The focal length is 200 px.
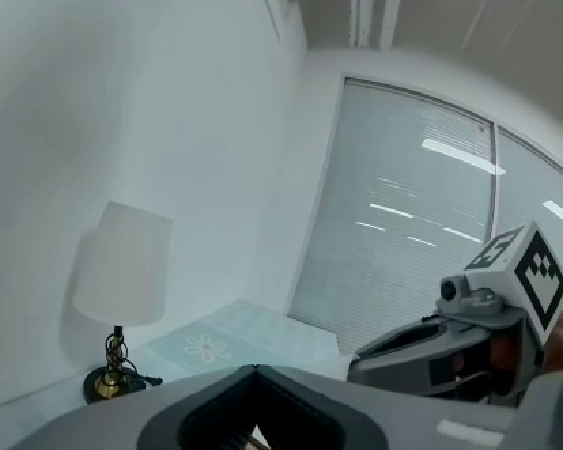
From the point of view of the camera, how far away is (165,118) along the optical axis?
1.440ft

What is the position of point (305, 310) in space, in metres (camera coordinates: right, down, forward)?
(0.146, 0.490, 1.115)

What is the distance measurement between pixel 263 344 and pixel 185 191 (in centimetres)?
61.3

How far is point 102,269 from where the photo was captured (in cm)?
21.6

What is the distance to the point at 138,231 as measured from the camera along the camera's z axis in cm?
24.7

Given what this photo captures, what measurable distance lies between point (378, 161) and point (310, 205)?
1.641 ft

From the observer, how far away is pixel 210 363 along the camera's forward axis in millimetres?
474

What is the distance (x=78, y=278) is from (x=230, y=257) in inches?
26.73

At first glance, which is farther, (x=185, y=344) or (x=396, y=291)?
(x=396, y=291)

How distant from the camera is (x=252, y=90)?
820mm

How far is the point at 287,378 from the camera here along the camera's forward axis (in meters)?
0.073

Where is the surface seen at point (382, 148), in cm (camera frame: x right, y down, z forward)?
(61.7, -48.1, 122.0)

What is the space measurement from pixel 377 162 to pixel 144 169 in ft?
3.974

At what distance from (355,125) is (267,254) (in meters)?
0.993

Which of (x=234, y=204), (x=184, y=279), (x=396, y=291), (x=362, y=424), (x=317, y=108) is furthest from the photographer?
(x=317, y=108)

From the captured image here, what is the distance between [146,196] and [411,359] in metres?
0.536

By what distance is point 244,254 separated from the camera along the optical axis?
3.561 ft

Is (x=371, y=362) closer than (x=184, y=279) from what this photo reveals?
Yes

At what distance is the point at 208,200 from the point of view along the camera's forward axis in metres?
0.687

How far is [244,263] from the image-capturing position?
110.6cm

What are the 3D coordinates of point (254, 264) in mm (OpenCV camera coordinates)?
(-158, 234, 1202)

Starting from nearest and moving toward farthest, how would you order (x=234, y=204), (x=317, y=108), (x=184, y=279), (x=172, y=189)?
(x=172, y=189), (x=184, y=279), (x=234, y=204), (x=317, y=108)

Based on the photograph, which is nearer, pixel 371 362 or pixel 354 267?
pixel 371 362
